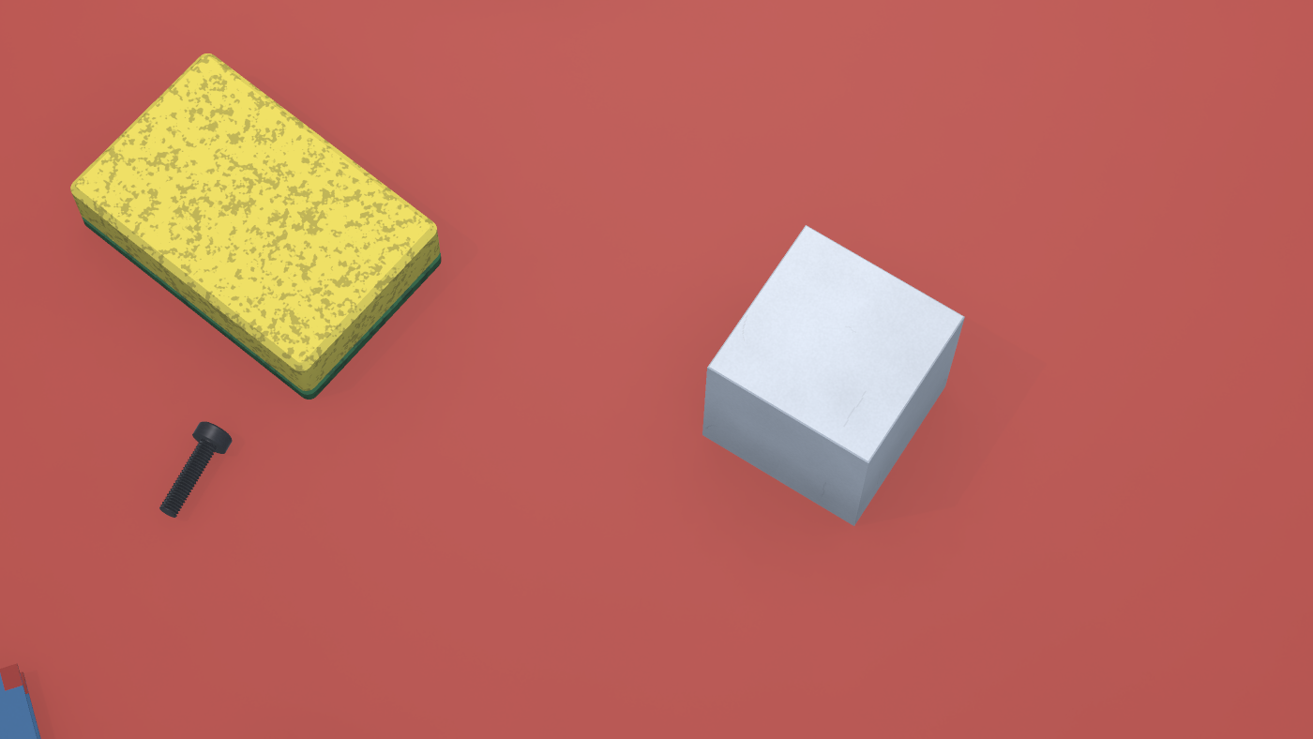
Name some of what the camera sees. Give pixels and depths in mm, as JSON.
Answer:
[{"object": "bolt", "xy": [196, 464], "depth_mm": 836}]

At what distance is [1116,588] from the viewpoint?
83.2 cm

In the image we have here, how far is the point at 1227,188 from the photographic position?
884mm

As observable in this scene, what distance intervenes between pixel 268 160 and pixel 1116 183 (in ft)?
0.88

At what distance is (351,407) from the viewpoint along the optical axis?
2.796ft

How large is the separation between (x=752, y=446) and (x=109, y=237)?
212 mm

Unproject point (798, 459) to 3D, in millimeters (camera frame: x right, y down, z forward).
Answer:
(42, 26, 819)

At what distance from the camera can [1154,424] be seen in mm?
853

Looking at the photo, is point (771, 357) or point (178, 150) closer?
point (771, 357)

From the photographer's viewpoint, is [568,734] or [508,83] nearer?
[568,734]

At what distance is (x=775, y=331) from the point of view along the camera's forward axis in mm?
804

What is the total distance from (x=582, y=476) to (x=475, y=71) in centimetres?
14.4

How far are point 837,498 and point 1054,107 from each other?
0.522ft

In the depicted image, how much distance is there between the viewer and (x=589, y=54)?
901 mm

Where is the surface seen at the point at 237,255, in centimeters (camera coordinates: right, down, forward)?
(-12.7, -3.5, 84.3)

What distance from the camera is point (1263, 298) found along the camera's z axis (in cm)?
87.0

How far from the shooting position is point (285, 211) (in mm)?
849
